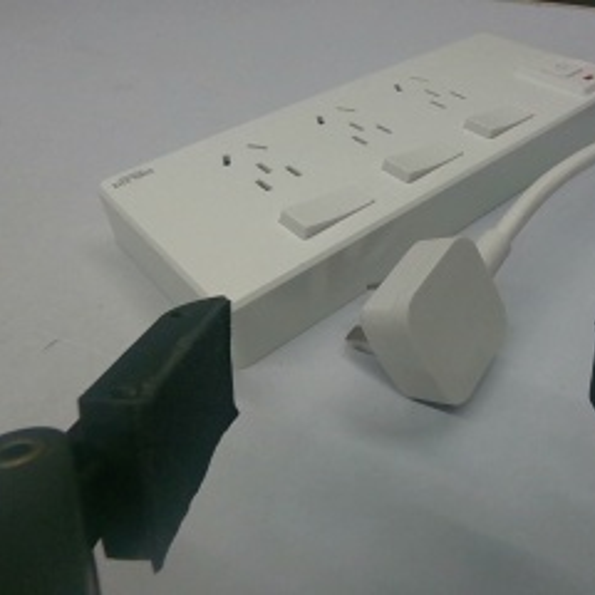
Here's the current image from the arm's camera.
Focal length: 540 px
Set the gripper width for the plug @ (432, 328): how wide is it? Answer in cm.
3.7 centimeters

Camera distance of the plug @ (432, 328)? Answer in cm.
13.3 centimeters

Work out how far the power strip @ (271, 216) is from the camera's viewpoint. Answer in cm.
17.2 centimeters

